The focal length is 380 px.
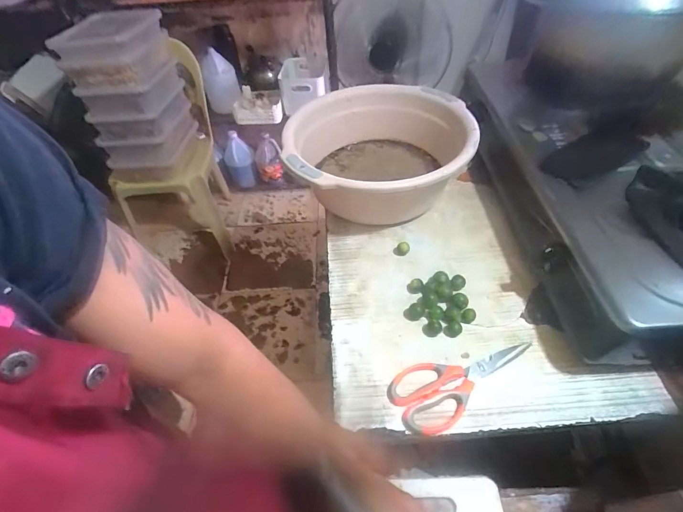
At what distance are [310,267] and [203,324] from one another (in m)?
1.46

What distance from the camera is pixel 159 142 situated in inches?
55.33

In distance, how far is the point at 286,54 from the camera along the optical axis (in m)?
2.13

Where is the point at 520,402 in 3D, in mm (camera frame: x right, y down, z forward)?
(224, 184, 479)

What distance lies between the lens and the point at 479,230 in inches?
27.59

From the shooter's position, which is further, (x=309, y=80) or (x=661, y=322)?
(x=309, y=80)

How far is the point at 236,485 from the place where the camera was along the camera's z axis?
0.36 meters

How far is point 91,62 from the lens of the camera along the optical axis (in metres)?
1.14

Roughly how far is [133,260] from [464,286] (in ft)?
1.56

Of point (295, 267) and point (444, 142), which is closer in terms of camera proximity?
point (444, 142)

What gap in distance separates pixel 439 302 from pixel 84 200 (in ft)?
1.55

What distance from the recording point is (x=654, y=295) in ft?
1.46

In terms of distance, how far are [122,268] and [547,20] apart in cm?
100.3

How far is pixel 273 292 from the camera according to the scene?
1.67 m

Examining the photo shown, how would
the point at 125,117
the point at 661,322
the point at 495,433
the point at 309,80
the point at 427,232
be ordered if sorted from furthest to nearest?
the point at 309,80 > the point at 125,117 > the point at 427,232 > the point at 495,433 > the point at 661,322

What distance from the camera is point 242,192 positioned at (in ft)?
7.32

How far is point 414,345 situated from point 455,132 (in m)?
0.44

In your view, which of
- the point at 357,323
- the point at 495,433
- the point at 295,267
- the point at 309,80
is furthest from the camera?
the point at 295,267

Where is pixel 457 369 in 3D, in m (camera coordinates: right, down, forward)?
(0.155, 0.151, 0.509)

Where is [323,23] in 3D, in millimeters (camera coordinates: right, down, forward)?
(-77, -970, 1600)

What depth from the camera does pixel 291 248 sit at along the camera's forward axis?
1.86 metres

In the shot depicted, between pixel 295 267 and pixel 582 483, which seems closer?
pixel 582 483

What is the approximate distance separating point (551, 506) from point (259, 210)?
181.9cm
